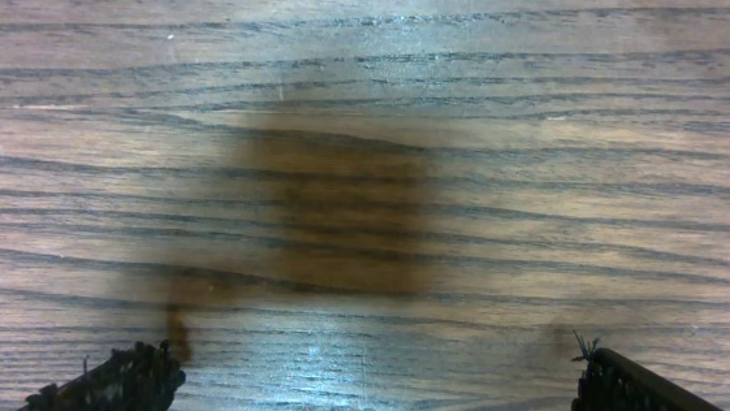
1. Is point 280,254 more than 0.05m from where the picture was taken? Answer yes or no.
yes
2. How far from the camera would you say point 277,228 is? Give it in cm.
approx. 10.2cm
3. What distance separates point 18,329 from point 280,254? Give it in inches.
approx. 2.6in
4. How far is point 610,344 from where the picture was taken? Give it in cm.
approx. 10.8cm
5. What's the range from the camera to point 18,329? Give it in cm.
approx. 10.4cm
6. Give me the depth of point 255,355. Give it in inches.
approx. 4.2in
